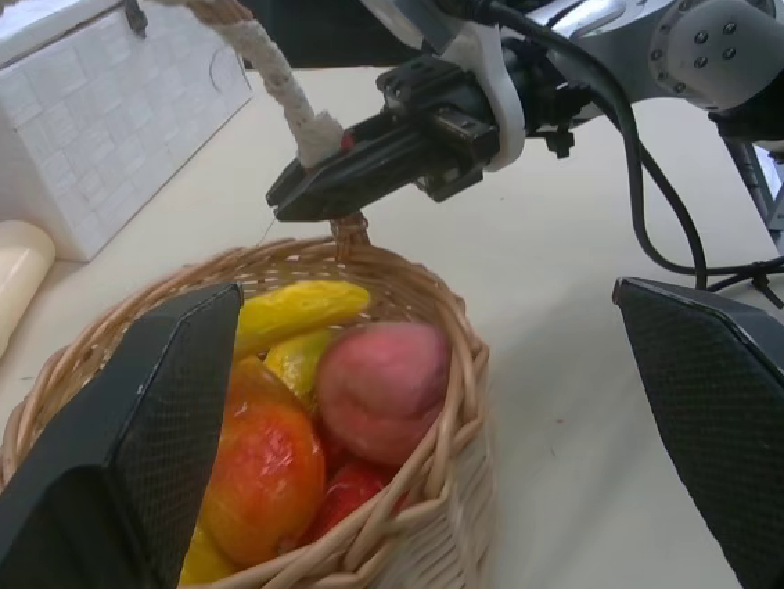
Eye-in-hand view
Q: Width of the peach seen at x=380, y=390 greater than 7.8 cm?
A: No.
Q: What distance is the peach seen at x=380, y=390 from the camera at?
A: About 21.8 cm.
